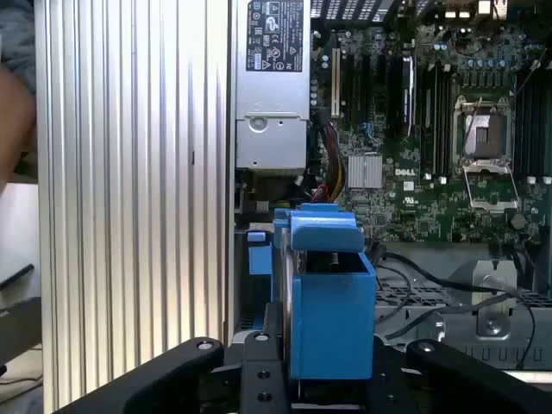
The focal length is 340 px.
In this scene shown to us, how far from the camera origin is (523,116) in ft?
1.440

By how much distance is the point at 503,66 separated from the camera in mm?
437

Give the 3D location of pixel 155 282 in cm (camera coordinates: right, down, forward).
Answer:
(-16.2, 9.6, 46.1)

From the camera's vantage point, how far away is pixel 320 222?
0.300 ft

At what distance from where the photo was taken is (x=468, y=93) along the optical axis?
1.444 ft

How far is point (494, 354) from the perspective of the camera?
374mm

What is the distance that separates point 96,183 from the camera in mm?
456

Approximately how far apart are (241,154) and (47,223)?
0.324 m

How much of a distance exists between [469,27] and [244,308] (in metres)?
0.452

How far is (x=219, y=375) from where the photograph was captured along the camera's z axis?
0.329 ft

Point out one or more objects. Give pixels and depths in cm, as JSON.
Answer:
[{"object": "blue carrier", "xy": [331, 301], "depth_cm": 9.2}]

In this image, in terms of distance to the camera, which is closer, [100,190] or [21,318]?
[100,190]

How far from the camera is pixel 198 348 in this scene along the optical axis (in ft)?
0.338

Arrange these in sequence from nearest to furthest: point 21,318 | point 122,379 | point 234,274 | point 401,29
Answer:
point 122,379
point 234,274
point 401,29
point 21,318

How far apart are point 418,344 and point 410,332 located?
0.982 ft

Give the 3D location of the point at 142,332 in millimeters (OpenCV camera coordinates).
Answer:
(-181, 165, 462)

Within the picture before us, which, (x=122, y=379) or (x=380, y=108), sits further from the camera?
(x=380, y=108)

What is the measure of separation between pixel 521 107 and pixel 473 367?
18.70 inches
